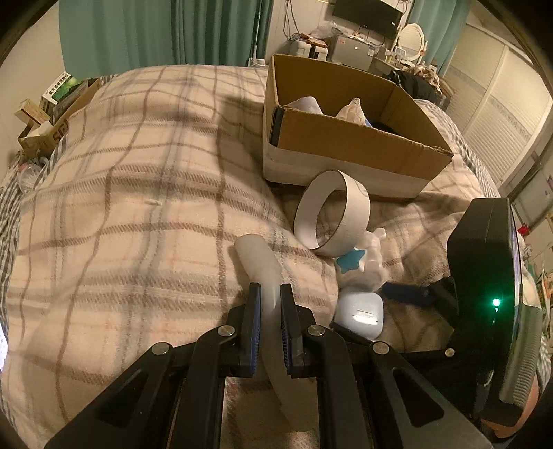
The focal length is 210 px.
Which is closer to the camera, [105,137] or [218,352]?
[218,352]

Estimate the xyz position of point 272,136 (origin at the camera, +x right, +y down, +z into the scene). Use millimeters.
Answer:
(3, -89, 181)

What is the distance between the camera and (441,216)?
21.4 centimetres

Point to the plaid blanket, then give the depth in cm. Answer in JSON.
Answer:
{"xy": [138, 207], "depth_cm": 14.1}

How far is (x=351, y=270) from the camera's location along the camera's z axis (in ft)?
0.589

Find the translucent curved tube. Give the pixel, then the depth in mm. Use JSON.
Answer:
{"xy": [264, 266], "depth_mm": 130}

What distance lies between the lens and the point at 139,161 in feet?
0.507

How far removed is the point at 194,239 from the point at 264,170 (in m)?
0.123

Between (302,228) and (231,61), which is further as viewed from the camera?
(231,61)

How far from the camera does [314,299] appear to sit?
0.152m

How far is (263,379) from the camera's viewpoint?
0.107 metres

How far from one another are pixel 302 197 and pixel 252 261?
0.380 ft

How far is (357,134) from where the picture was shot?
0.550 feet

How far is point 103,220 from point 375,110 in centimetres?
42.9

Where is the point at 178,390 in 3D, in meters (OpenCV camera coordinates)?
(-0.032, 0.056, 0.056)

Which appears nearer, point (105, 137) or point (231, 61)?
point (105, 137)

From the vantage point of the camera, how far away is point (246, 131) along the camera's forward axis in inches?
10.61

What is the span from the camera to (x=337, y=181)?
19.0 centimetres

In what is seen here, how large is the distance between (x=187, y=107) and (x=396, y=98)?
1.088 feet
